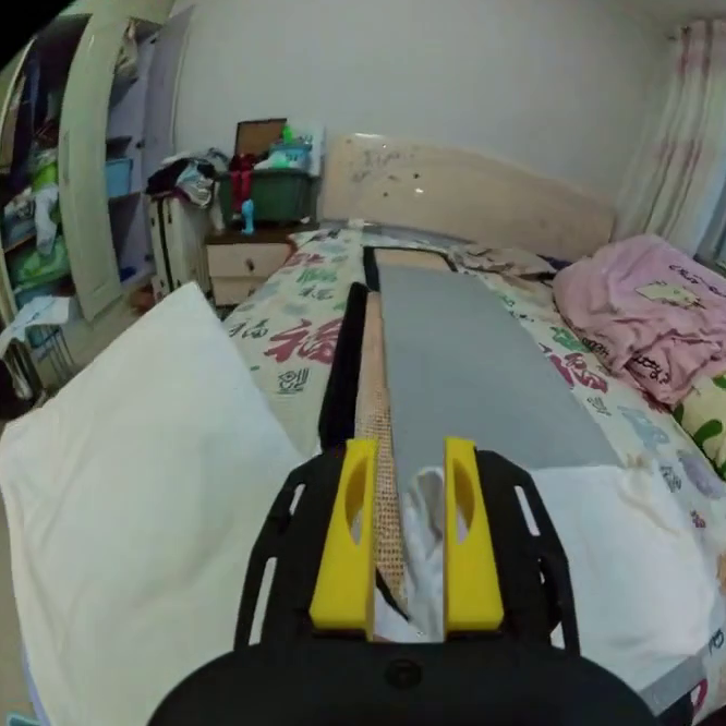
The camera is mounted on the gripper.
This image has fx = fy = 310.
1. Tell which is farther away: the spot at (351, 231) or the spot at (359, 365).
the spot at (351, 231)
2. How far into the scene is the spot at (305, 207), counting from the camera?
2.00 m
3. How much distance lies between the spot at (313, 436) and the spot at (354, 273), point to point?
0.93 m
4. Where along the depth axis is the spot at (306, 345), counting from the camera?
0.75 m
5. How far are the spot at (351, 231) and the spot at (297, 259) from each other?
0.66 m
